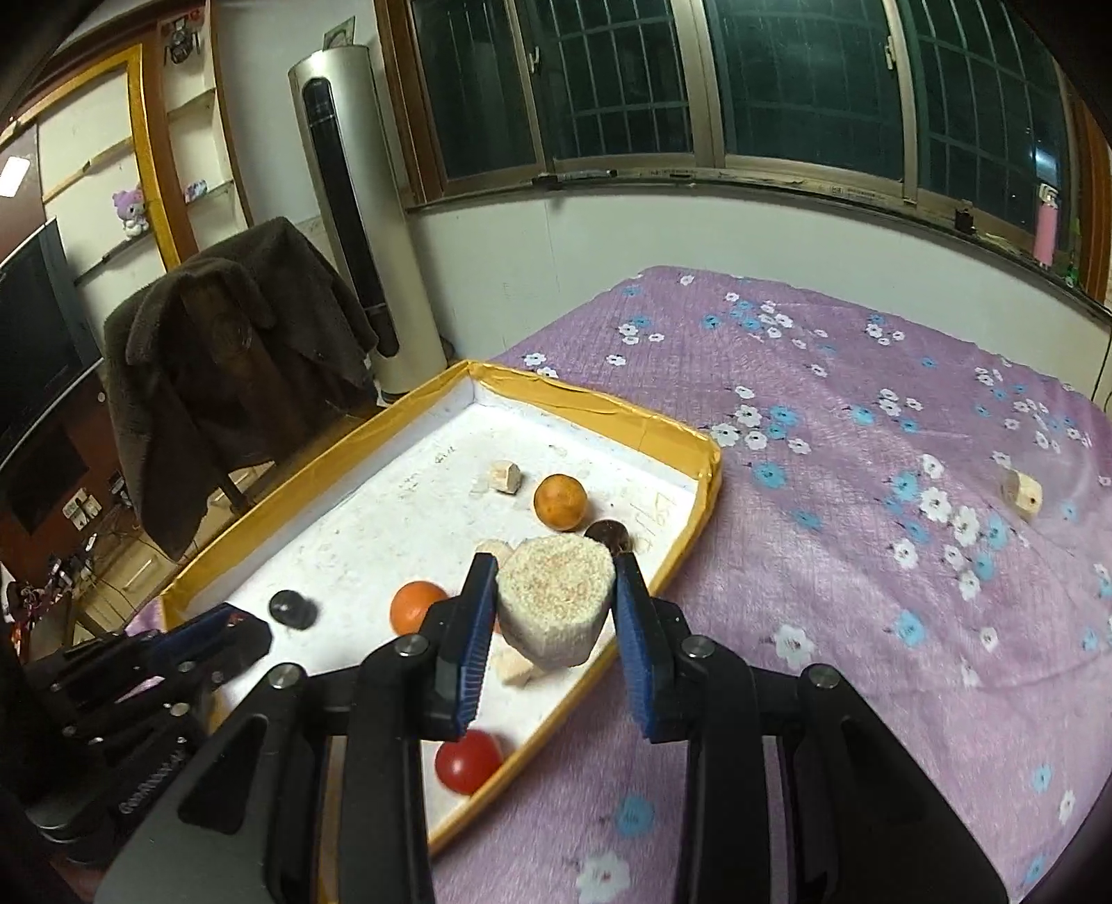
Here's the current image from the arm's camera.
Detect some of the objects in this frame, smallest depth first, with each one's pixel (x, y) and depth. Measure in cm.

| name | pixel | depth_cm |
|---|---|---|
| red ball | [463, 765] | 13.1 |
| orange ball | [409, 606] | 18.8 |
| dark brown ball | [614, 535] | 22.0 |
| orange ball | [560, 501] | 23.3 |
| white yellow tray | [457, 463] | 30.3 |
| silver tower air conditioner | [377, 293] | 155.4 |

